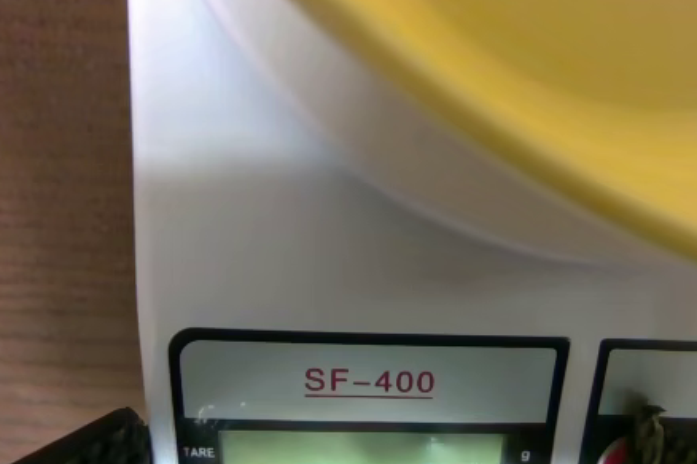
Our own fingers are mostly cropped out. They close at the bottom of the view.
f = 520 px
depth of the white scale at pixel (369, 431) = 9 cm
